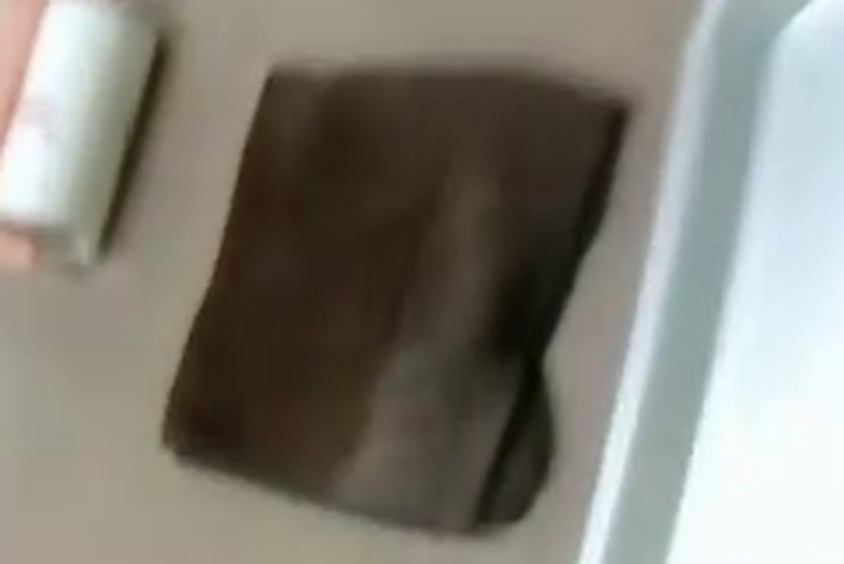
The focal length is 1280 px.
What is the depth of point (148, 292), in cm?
54.1
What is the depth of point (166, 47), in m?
0.576
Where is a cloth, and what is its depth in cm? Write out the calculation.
Location: (414, 211)
Opposite edges: (340, 505), (449, 70)
Size in pixels = √((449 - 340)² + (505 - 70)²) = 448 px
Actual size ≈ 15.7 cm
Depth = focal length · actual size / size in pixels = 1280 · 15.7 / 448 = 44.9 cm
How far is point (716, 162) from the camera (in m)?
0.366
